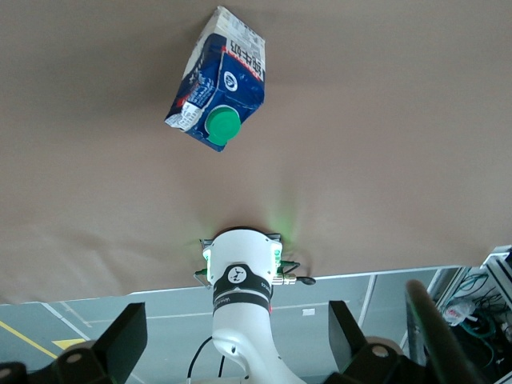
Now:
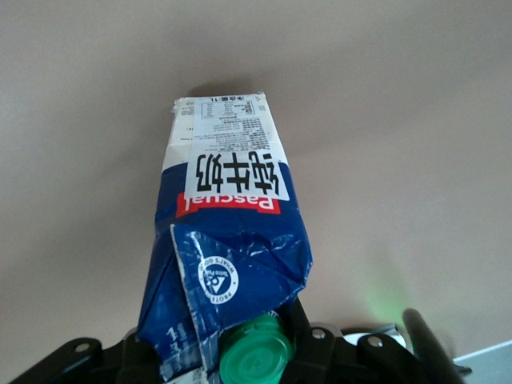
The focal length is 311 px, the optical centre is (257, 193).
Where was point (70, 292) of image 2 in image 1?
[63, 117]
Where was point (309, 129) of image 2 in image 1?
[277, 68]
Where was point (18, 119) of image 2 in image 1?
out of view
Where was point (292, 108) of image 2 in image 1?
[273, 50]
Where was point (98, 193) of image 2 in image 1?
[124, 49]
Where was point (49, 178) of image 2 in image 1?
[95, 22]
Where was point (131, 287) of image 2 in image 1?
[112, 132]
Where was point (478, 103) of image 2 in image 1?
[376, 98]
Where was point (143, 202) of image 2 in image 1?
[152, 70]
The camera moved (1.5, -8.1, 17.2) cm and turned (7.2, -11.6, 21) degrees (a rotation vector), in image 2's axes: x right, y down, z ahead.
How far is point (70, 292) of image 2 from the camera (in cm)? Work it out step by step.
Match in image 1: (63, 117)
Lens distortion: small
Corrected for the turn = (63, 117) rotated by (-7.2, 11.6, -21) degrees = (136, 217)
Parallax in y = 217 - 292 = -75 px
Pixels from centre = 217 - 193 = 24 px
Depth = (focal length × move down - pixels from centre × move ahead) / parallax = (311 × (-8.1) - 24 × 17.2) / (-75) = (-2519.1 - 412.8) / (-75) = -2931.9 / (-75) = 39.1 cm
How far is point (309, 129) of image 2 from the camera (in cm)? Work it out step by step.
Match in image 1: (277, 68)
Lens distortion: small
Corrected for the turn = (277, 68) rotated by (-7.2, 11.6, -21) degrees = (299, 99)
Parallax in y = 99 - 129 = -30 px
Pixels from centre = 99 - 193 = -94 px
Depth = (focal length × move down - pixels from centre × move ahead) / parallax = (311 × (-8.1) - (-94) × 17.2) / (-30) = (-2519.1 - (-1616.8)) / (-30) = -902.3 / (-30) = 30.1 cm
